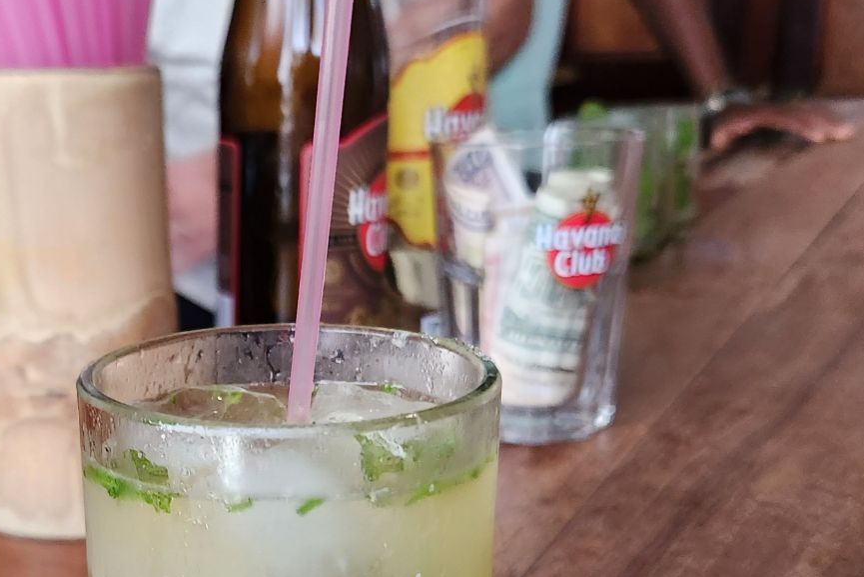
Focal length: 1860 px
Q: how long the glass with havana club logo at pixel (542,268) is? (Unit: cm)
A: ~11.4 centimeters.
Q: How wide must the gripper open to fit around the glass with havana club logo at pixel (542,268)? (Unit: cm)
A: ~6.8 centimeters.
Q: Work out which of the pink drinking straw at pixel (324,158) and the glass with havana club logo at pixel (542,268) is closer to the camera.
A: The pink drinking straw.
